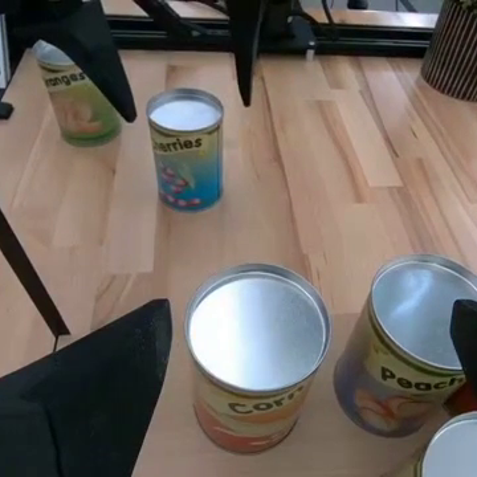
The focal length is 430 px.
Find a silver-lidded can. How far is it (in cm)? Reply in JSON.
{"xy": [396, 371], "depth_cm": 21.3}
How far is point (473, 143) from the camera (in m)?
0.564
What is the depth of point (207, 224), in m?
0.426
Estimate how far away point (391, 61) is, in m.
0.691
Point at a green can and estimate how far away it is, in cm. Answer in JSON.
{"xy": [85, 111], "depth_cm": 45.3}
